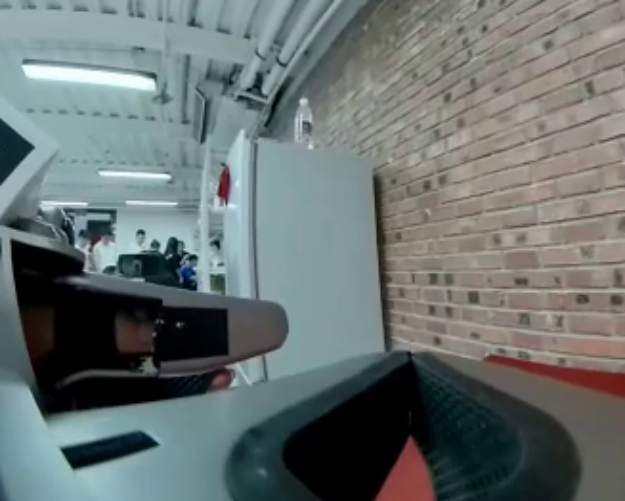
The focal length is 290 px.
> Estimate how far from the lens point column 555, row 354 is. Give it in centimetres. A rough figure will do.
~57 cm
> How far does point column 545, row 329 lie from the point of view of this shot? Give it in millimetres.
~592 mm
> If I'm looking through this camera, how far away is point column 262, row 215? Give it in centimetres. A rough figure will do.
~102 cm
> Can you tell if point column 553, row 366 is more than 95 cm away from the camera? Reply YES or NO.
NO
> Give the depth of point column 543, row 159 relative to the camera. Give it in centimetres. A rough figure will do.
~56 cm
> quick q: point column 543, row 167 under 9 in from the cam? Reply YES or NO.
NO
